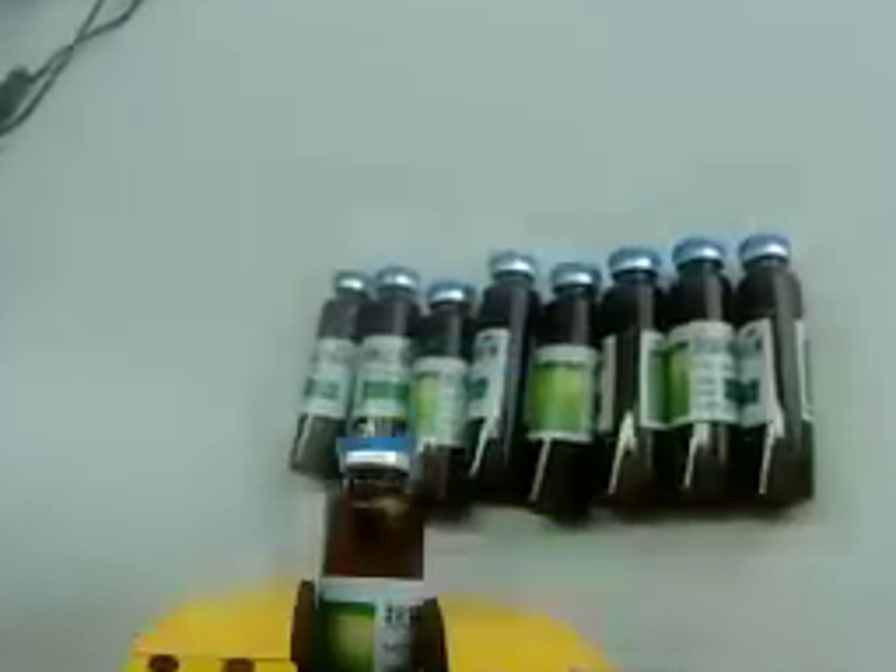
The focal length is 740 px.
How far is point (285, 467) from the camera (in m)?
0.238
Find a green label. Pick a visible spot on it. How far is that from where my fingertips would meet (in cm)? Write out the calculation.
Where the fingertips would meet: at (454, 538), depth ≈ 12.8 cm
Green label: at (558, 390), depth ≈ 18.0 cm
Ahead = object depth − fingertip depth = 18.0 − 12.8 = 5.2 cm
Right of the fingertips ≈ 3.0 cm
Down from the fingertips ≈ -1.7 cm
Straight-line distance = √(ahead² + right² + down²) = √(5.2² + 3.0² + (-1.7)²) = 6.2 cm
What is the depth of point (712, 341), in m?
0.165
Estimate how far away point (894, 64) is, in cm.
18.4
